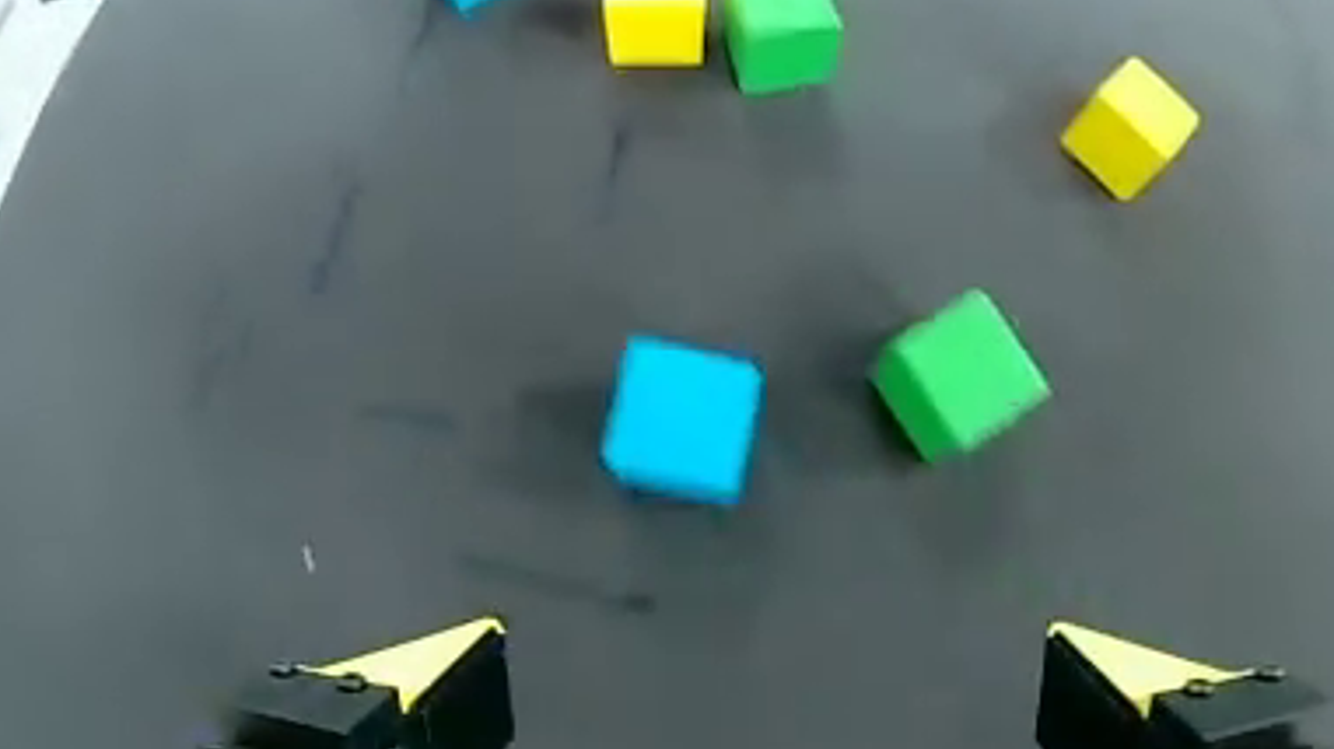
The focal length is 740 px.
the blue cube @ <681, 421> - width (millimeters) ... 32
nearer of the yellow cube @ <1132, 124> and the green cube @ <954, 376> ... green cube
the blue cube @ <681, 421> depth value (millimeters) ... 166
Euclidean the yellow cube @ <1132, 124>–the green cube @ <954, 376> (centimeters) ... 10.9
